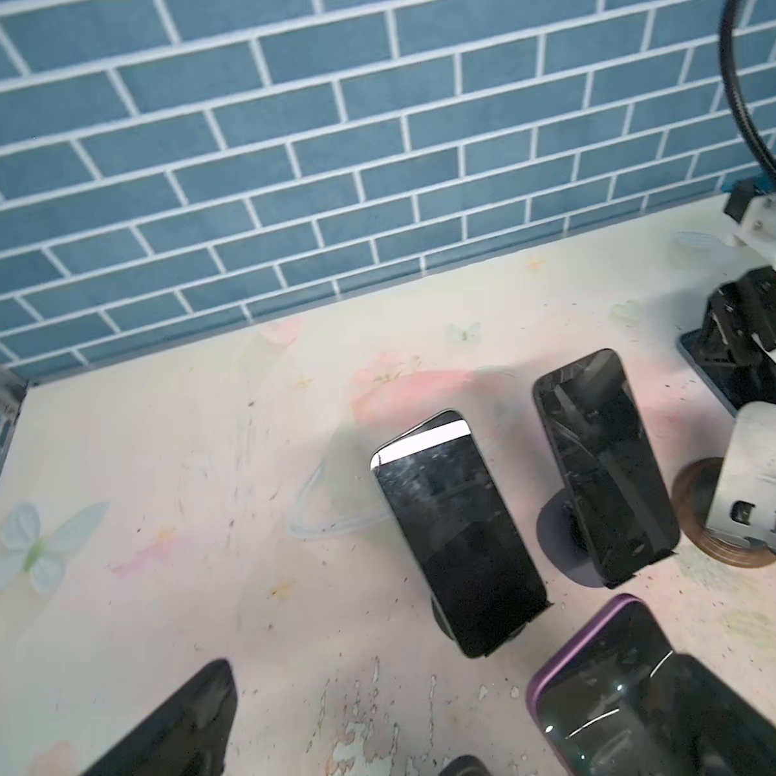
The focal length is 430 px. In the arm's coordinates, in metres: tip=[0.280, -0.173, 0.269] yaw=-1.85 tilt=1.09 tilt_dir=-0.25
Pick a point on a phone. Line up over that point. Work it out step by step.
Phone: at (431, 470)
Going straight down, the gripper lands at: (463, 737)
Gap right in the picture ≈ -0.015 m
Gap up in the picture ≈ 0.131 m
Picture right, in the arm's axes = (cos(yaw), sin(yaw)) = (cos(-1.85), sin(-1.85)) = (-0.276, -0.961)
Picture up, in the arm's axes = (-sin(yaw), cos(yaw)) = (0.961, -0.276)
Move = gap right × picture right + gap up × picture up = -0.015 × (-0.276, -0.961) + 0.131 × (0.961, -0.276) = (0.130, -0.022) m
Target = tip + move = (0.280, -0.173) + (0.130, -0.022) = (0.410, -0.195) m
Length of the move = √(0.130² + (-0.022)²) = 0.132 m
Lined up already (within 0.02 m)? 0.132 ≥ 0.02, so no
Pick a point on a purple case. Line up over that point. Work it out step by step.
Purple case: at (620, 599)
Going straight down, the gripper lands at: (463, 737)
Gap right in the picture ≈ 0.077 m
Gap up in the picture ≈ 0.043 m
Picture right, in the arm's axes = (cos(yaw), sin(yaw)) = (cos(-1.85), sin(-1.85)) = (-0.276, -0.961)
Picture up, in the arm's axes = (-sin(yaw), cos(yaw)) = (0.961, -0.276)
Move = gap right × picture right + gap up × picture up = 0.077 × (-0.276, -0.961) + 0.043 × (0.961, -0.276) = (0.020, -0.086) m
Target = tip + move = (0.280, -0.173) + (0.020, -0.086) = (0.300, -0.259) m
Length of the move = √(0.020² + (-0.086)²) = 0.088 m
Lined up already (within 0.02 m)? 0.088 ≥ 0.02, so no
